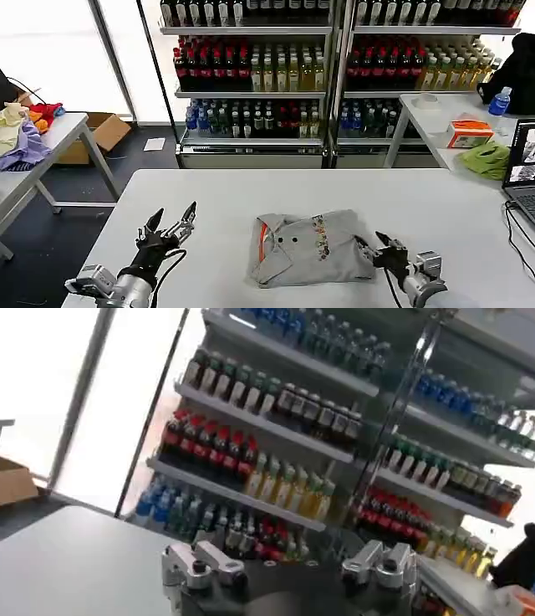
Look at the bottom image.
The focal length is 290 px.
Ranking point <123, 320> and the stocked bottle shelves at <276, 413> by distance from the camera, which comes out farther? As for point <123, 320> and the stocked bottle shelves at <276, 413>, the farther away is point <123, 320>.
is point <210, 342> closer than 9 ft to the camera
Answer yes or no. Yes.
Is point <162, 415> nearer to the camera than point <419, 356>, or the other way round? From the camera's viewpoint, the closer of point <419, 356> and point <162, 415> is point <419, 356>.
Estimate the distance that separates point <162, 415> and point <441, 333>. Roughly is fine. The distance separating point <162, 415> and point <441, 333> is roughly 5 ft.
how about point <188, 391>, is it farther than 2.1 ft from the camera
Answer yes or no. Yes.
how far apart point <123, 320> and the stocked bottle shelves at <276, 413>
Roughly is fine. Going straight from point <123, 320> to the stocked bottle shelves at <276, 413> covers 4 ft.
